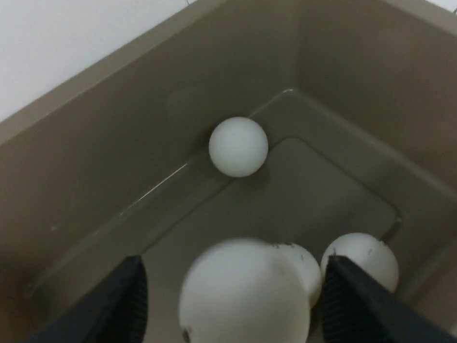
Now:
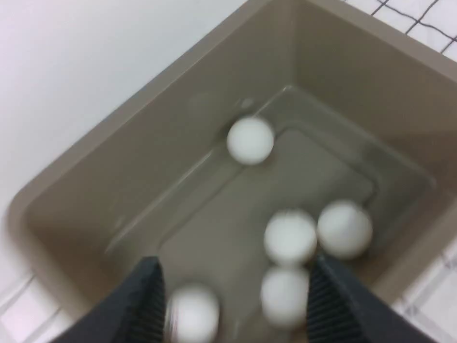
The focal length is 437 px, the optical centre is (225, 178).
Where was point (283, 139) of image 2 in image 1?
[281, 149]
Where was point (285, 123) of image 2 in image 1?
[283, 132]
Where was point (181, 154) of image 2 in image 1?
[149, 159]
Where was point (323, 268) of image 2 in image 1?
on the gripper
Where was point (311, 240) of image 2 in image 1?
[314, 280]
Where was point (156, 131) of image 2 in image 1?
[113, 120]
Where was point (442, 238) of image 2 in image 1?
out of view
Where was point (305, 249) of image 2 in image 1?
[305, 290]
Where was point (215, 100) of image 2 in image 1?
[196, 90]
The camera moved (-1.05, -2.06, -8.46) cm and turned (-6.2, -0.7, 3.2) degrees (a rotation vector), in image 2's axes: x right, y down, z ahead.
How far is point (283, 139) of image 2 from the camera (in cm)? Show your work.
In image 1: (281, 149)
Lens distortion: small
With the camera's turn undone = (281, 149) rotated by (6.2, 0.7, -3.2) degrees = (284, 98)
Disparity in y = 98 - 139 = -41 px
Pixels from centre = 98 - 178 = -80 px
Depth = (focal length * move down - pixels from centre * move ahead) / disparity = (437 * (-2.06) - (-80) * (-8.46)) / (-41) = (-900.22 - 676.8) / (-41) = -1577.02 / (-41) = 38.5 cm
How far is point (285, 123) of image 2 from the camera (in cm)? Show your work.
In image 1: (283, 132)
Lens distortion: small
With the camera's turn undone = (283, 132) rotated by (6.2, 0.7, -3.2) degrees = (285, 80)
Disparity in y = 80 - 123 = -43 px
Pixels from centre = 80 - 178 = -98 px
Depth = (focal length * move down - pixels from centre * move ahead) / disparity = (437 * (-2.06) - (-98) * (-8.46)) / (-43) = (-900.22 - 829.08) / (-43) = -1729.3 / (-43) = 40.2 cm
